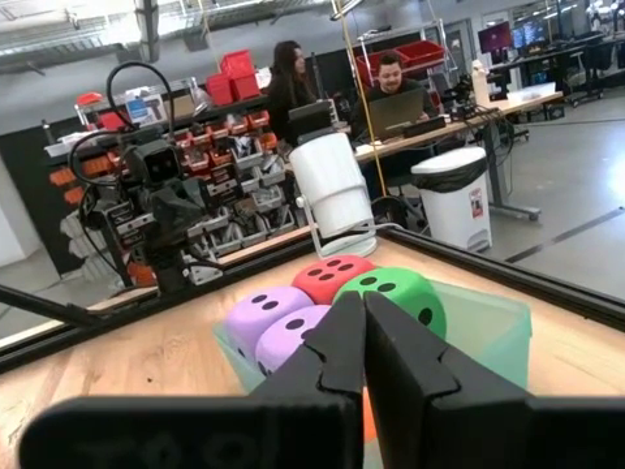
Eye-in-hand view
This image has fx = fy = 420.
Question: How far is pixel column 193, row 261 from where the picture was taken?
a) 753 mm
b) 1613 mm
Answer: a

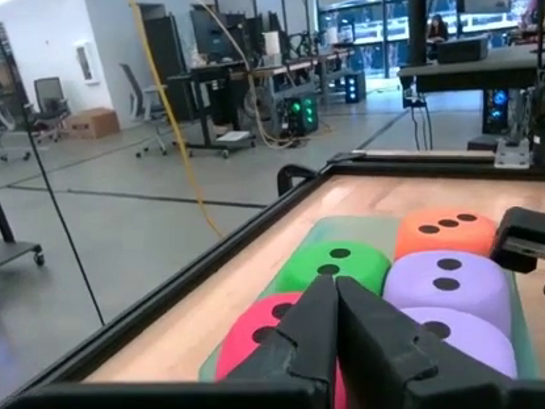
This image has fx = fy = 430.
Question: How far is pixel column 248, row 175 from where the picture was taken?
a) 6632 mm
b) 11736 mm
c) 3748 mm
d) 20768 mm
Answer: c

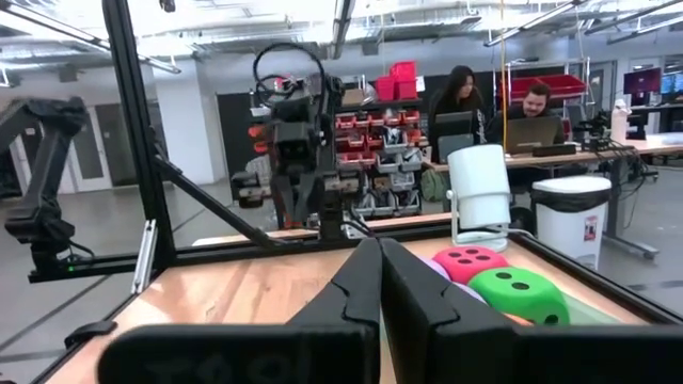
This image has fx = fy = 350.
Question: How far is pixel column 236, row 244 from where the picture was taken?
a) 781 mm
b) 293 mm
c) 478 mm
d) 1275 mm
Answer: a

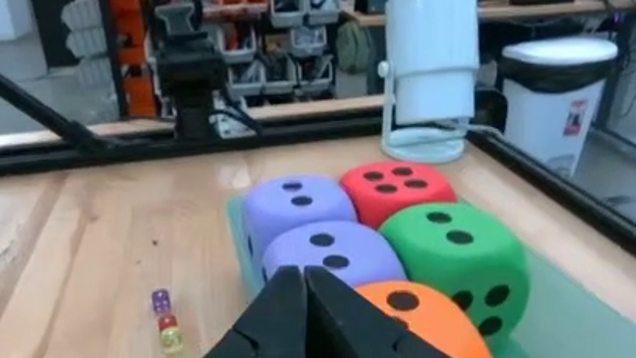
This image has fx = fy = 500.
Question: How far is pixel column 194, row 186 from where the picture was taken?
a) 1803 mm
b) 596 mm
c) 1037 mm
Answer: b

